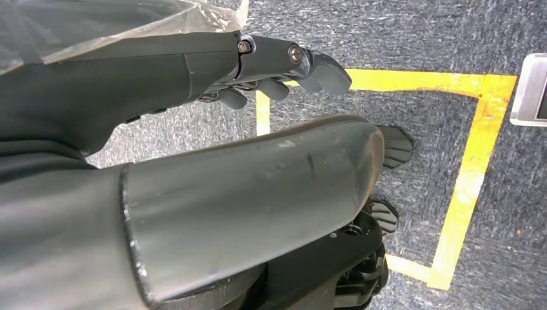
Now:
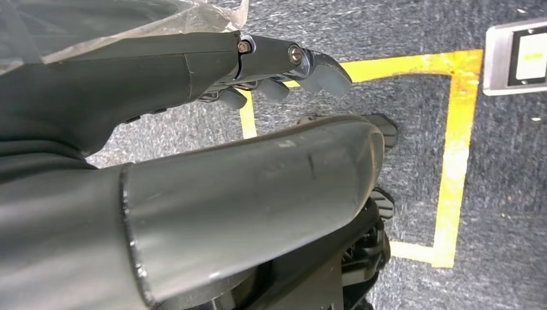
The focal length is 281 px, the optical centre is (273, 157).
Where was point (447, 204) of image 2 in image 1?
[452, 227]
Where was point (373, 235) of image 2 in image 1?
[373, 260]
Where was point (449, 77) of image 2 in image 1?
[476, 100]
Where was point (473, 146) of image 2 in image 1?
[490, 174]
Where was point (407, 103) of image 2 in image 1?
[427, 120]
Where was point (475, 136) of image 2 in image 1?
[493, 164]
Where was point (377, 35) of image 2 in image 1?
[407, 46]
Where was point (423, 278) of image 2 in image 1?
[416, 296]
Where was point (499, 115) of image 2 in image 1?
[522, 147]
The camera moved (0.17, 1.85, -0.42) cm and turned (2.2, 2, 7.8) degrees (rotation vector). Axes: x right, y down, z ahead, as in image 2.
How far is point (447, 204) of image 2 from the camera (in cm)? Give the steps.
Same point in image 1: (452, 227)
Lens distortion: small
With the camera's turn undone = (452, 227) rotated by (-2.2, -2, -7.8) degrees = (448, 213)
Parallax in y = 213 - 204 = 9 px, too small to triangulate
Depth by eye ≈ 58.3 cm
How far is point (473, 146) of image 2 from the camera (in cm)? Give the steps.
Same point in image 1: (490, 174)
Lens distortion: small
With the camera's turn undone = (490, 174) rotated by (-2.2, -2, -7.8) degrees = (476, 156)
Parallax in y = 156 - 146 = 10 px
Pixels from centre = 156 - 157 = -1 px
Depth = (focal length * move down - pixels from centre * move ahead) / parallax = (281 * 1.85 - (-1) * (-0.42)) / 10 = (519.85 - 0.42) / 10 = 519.43 / 10 = 51.9 cm
